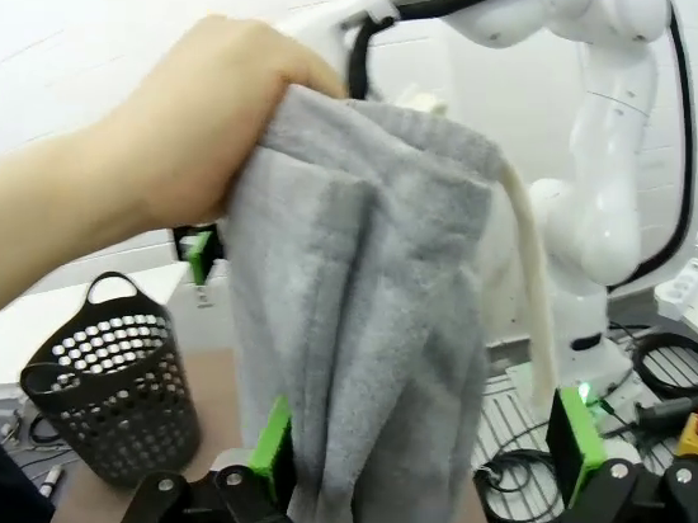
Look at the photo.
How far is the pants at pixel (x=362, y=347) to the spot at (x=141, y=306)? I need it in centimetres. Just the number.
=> 63.0
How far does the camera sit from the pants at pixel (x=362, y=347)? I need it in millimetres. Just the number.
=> 109
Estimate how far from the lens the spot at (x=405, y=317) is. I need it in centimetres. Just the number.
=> 10.6
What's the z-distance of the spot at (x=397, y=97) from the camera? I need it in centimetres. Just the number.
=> 162.7
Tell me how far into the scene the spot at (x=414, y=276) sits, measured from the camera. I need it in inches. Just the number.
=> 4.1
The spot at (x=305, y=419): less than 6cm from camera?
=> no
